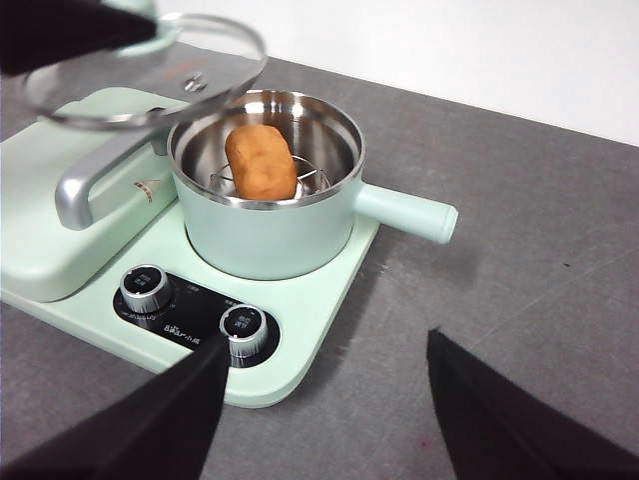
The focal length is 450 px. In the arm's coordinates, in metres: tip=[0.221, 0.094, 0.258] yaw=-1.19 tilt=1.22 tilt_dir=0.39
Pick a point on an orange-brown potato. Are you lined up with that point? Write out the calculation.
Orange-brown potato: at (260, 161)
Spot straight below the gripper: below the image
Offset right in the image ~ -0.056 m
Offset up in the image ~ 0.236 m
Image right, in the arm's axes = (cos(yaw), sin(yaw)) = (cos(-1.19), sin(-1.19)) = (0.372, -0.928)
Image up, in the arm's axes = (-sin(yaw), cos(yaw)) = (0.928, 0.372)
Move = offset right * image right + offset up * image up = -0.056 * (0.372, -0.928) + 0.236 * (0.928, 0.372) = (0.198, 0.140) m
Goal = tip + move = (0.221, 0.094) + (0.198, 0.140) = (0.419, 0.234) m
Length of the move = sqrt(0.198**2 + 0.140**2) = 0.242 m
Lined up (within 0.02 m)? 0.242 >= 0.02, so no
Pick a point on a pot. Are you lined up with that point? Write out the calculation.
Pot: at (271, 225)
Spot straight below the gripper: below the image
Offset right in the image ~ -0.044 m
Offset up in the image ~ 0.183 m
Image right, in the arm's axes = (cos(yaw), sin(yaw)) = (cos(-1.19), sin(-1.19)) = (0.372, -0.928)
Image up, in the arm's axes = (-sin(yaw), cos(yaw)) = (0.928, 0.372)
Move = offset right * image right + offset up * image up = -0.044 * (0.372, -0.928) + 0.183 * (0.928, 0.372) = (0.153, 0.109) m
Goal = tip + move = (0.221, 0.094) + (0.153, 0.109) = (0.374, 0.203) m
Length of the move = sqrt(0.153**2 + 0.109**2) = 0.188 m
Lined up (within 0.02 m)? 0.188 >= 0.02, so no
